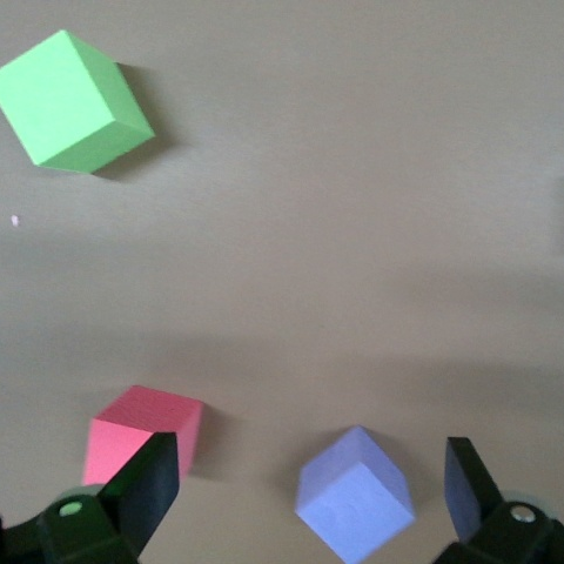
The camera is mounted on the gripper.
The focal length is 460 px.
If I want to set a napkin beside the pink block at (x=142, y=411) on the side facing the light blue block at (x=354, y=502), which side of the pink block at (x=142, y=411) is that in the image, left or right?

right

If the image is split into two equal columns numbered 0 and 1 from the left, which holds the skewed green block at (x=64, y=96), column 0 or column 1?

column 0

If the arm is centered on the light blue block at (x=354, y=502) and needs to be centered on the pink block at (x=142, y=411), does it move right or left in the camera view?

left

